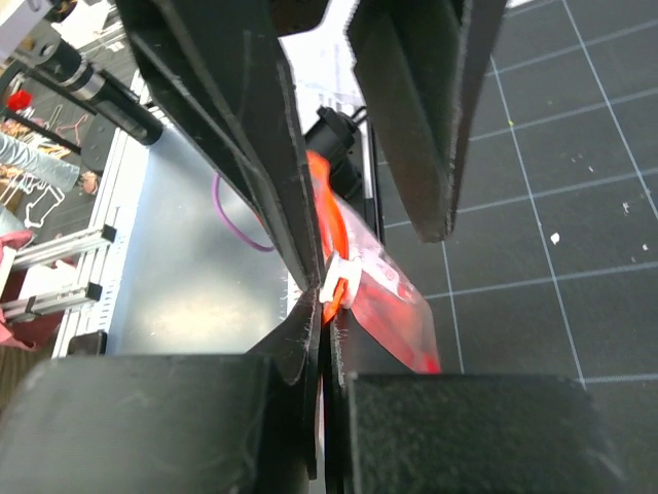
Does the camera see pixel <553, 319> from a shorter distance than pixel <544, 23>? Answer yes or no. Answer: Yes.
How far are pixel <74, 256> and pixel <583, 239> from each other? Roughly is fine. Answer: 86 centimeters.
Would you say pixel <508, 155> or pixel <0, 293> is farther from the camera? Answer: Pixel <0, 293>.
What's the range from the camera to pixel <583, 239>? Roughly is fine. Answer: 43 centimeters.
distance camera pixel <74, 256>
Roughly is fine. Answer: 79 centimeters.
